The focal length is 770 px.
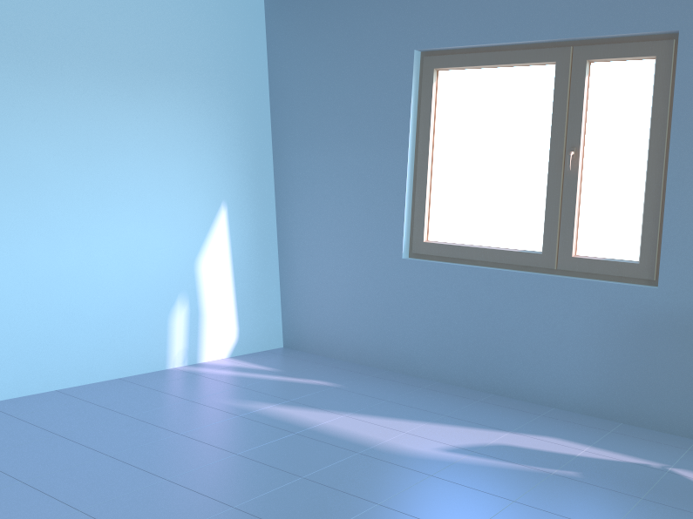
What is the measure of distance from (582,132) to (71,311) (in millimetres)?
2870

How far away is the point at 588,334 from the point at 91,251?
8.77ft

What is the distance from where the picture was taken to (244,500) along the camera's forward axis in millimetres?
2800

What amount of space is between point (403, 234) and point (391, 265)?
0.68 feet

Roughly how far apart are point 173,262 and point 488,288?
184 cm

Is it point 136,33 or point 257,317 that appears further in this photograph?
point 257,317

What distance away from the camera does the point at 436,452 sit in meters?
3.44

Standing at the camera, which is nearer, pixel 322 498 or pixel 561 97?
pixel 322 498

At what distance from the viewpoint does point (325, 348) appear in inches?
203

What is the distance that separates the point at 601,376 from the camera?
411 centimetres

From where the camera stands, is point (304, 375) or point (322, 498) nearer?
point (322, 498)

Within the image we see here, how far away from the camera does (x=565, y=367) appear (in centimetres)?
422

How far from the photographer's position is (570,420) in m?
4.06

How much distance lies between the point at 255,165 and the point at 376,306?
4.15 feet

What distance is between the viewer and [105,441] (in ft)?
10.8

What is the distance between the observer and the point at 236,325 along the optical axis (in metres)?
4.99

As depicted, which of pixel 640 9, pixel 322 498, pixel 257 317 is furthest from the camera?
pixel 257 317

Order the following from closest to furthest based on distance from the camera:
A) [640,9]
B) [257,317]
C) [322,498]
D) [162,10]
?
[322,498] < [640,9] < [162,10] < [257,317]

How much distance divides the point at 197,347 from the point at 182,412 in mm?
1000

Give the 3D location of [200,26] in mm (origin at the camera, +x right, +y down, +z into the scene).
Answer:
(-919, -1472, 4801)

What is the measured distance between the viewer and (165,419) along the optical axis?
364cm

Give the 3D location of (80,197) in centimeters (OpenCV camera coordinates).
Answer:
(-142, -33, 404)

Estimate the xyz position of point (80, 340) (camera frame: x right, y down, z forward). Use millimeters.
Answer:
(-1422, 437, 4086)
